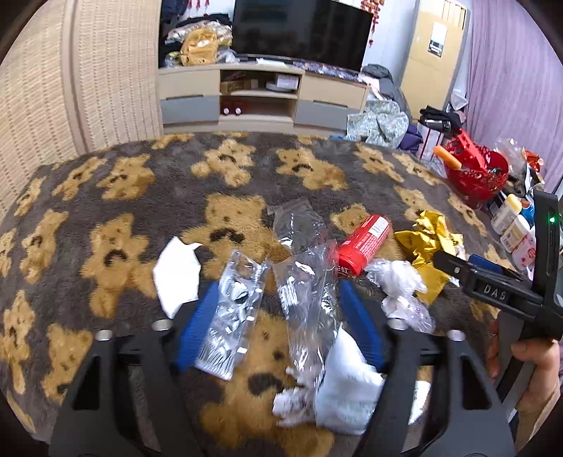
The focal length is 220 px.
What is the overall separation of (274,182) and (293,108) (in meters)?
1.261

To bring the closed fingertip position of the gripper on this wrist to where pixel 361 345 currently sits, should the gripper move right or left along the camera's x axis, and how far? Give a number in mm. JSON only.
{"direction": "right", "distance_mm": 34}

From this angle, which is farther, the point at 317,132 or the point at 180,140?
the point at 317,132

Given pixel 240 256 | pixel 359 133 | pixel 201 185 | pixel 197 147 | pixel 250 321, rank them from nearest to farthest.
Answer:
pixel 250 321 < pixel 240 256 < pixel 201 185 < pixel 197 147 < pixel 359 133

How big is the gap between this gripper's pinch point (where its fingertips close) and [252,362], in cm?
7.3

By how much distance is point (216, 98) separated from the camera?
1.163 metres

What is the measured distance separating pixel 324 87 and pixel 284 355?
1.476 meters

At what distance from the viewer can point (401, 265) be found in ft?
0.604

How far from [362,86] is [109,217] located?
1.571 meters

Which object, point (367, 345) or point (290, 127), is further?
point (290, 127)

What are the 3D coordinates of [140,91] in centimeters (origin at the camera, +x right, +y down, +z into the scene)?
(-56.7, -53.8, 59.6)

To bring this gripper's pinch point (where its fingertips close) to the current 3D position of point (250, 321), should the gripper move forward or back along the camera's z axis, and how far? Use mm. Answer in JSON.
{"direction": "forward", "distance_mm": 23}

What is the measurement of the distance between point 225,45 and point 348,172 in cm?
147.4

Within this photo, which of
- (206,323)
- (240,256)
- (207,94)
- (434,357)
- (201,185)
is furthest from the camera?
(207,94)

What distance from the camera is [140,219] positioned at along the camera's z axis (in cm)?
21.9

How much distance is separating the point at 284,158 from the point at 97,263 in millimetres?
312

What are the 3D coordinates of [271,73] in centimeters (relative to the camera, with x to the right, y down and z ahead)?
(-7.6, -103.4, 119.9)

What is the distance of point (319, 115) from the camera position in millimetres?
1336

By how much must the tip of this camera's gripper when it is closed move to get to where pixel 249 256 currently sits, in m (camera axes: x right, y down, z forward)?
(-0.032, -0.005, 0.078)

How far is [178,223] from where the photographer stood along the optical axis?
224mm

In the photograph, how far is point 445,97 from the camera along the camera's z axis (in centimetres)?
116.5

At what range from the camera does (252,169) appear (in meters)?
0.314

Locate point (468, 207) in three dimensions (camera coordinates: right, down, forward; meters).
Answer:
(0.427, -0.044, 0.359)

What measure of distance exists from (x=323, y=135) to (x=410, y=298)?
1.475m

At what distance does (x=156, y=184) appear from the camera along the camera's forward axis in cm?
26.5

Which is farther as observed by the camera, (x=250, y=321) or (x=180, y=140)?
(x=180, y=140)

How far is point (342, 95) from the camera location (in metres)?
1.239
